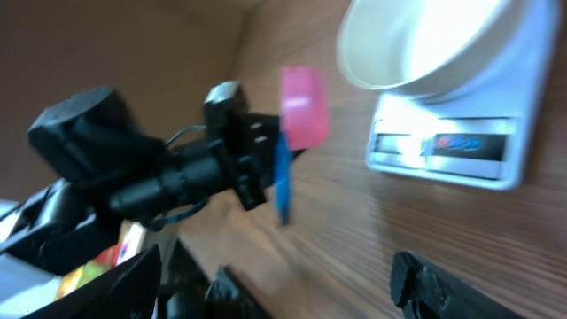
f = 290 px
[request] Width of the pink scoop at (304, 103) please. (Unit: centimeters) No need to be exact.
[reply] 4 centimeters
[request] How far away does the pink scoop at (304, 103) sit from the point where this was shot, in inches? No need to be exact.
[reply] 9 inches
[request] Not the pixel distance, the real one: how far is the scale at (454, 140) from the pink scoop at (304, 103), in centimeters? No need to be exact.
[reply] 16 centimeters
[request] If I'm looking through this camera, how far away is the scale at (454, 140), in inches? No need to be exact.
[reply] 11 inches
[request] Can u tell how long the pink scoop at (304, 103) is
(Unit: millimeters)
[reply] 67 millimeters
